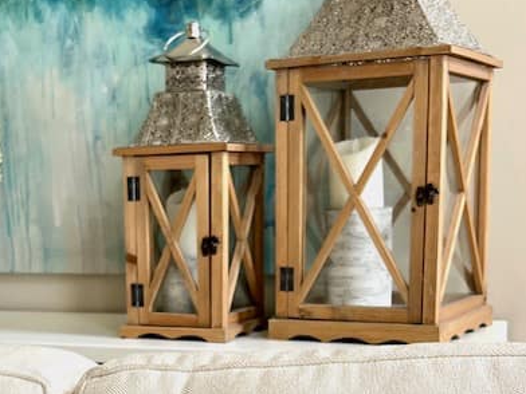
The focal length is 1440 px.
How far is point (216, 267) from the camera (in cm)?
166.8
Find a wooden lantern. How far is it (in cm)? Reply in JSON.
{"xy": [381, 157], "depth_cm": 158.4}
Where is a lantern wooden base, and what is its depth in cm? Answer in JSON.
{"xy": [384, 329], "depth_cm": 158.4}
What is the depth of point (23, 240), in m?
1.984
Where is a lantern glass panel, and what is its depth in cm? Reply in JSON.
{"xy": [385, 194], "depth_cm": 164.0}
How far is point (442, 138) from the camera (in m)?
1.546
